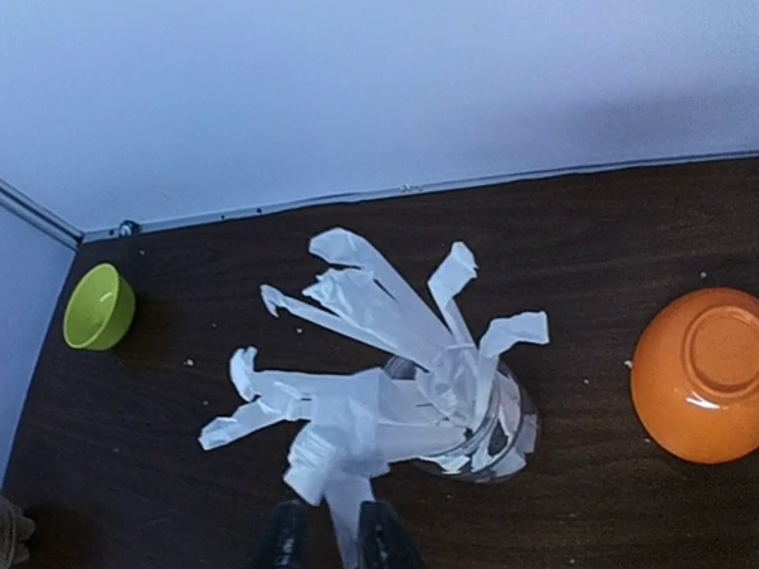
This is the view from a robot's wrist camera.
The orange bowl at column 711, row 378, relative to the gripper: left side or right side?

right

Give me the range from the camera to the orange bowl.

about 219 mm

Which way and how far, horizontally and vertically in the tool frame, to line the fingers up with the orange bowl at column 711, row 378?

214 mm to the right; 65 mm down

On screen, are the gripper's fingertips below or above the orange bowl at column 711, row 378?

below

